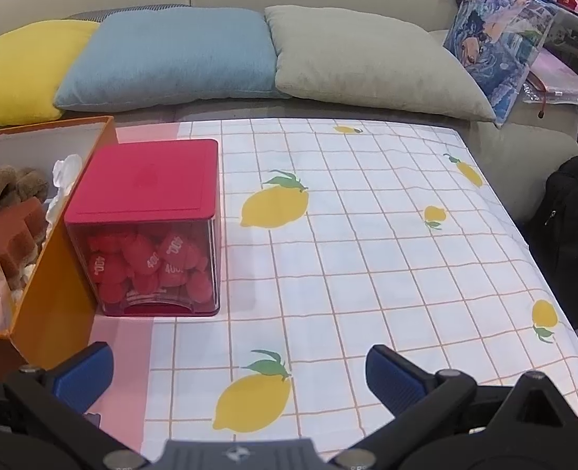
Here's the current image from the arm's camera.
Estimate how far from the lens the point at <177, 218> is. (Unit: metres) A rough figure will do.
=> 0.28
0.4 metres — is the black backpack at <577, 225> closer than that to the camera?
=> Nope
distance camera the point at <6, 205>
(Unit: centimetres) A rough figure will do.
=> 36
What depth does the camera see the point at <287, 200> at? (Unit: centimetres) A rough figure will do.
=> 49
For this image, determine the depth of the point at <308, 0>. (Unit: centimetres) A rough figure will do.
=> 117
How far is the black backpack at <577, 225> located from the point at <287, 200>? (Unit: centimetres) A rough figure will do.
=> 72
